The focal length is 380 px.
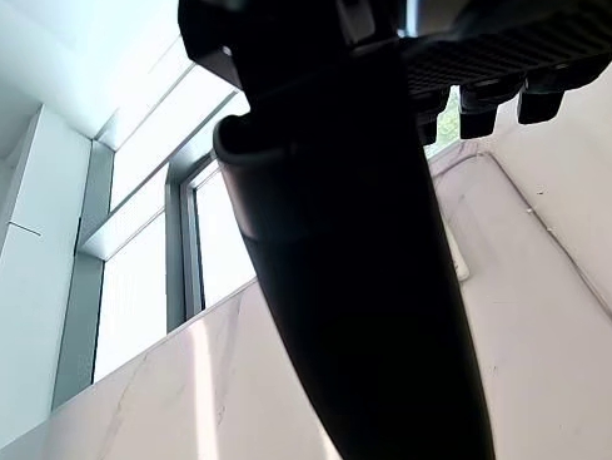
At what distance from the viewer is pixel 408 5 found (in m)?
0.05

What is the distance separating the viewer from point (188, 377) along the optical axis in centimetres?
57.8

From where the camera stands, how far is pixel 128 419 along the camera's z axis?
63.0 centimetres

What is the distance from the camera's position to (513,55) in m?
0.06

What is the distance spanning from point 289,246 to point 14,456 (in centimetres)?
118.8

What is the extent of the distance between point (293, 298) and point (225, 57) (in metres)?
0.03

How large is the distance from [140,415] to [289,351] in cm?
69.0

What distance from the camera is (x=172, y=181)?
1.57 metres

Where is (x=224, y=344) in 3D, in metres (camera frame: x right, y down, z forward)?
(-0.124, 0.174, 0.564)

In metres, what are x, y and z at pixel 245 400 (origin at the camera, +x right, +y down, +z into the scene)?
(-0.081, 0.230, 0.495)

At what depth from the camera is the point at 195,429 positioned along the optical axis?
525mm

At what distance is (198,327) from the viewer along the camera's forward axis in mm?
613

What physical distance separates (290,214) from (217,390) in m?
0.55

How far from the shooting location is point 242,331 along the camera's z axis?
55.2 cm

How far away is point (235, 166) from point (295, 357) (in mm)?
28

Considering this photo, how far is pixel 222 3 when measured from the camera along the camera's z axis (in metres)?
0.04

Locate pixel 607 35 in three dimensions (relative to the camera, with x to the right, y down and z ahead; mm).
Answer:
(42, -27, 54)
